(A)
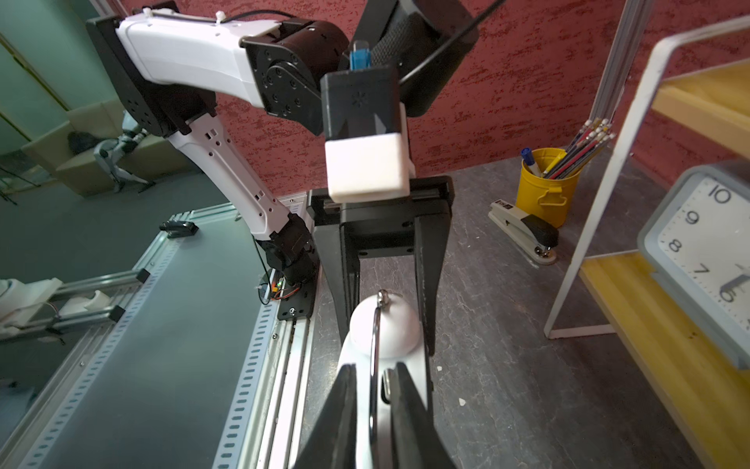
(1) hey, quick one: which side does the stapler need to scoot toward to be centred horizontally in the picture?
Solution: left
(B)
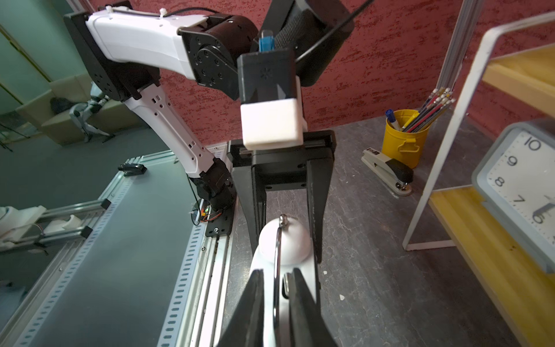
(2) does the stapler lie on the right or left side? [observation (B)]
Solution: right
